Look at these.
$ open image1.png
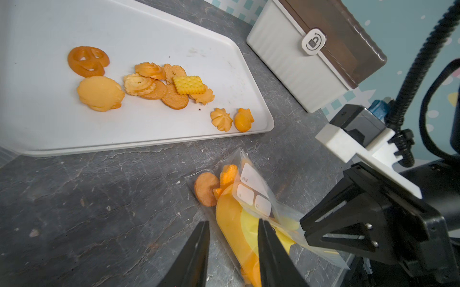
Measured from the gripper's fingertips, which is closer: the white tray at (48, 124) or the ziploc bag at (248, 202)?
ziploc bag

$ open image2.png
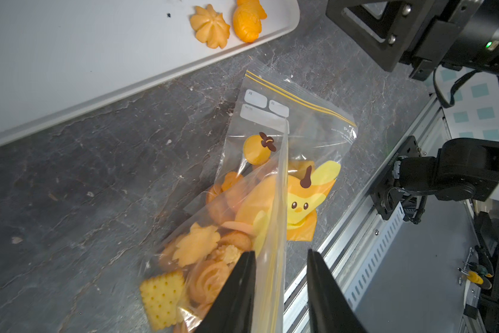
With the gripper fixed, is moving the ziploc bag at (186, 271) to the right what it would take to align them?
yes

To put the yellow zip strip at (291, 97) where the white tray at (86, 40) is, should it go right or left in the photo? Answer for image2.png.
left

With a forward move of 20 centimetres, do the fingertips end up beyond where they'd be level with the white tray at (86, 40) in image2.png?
yes

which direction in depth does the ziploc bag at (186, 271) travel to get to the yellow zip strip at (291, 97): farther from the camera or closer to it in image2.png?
farther

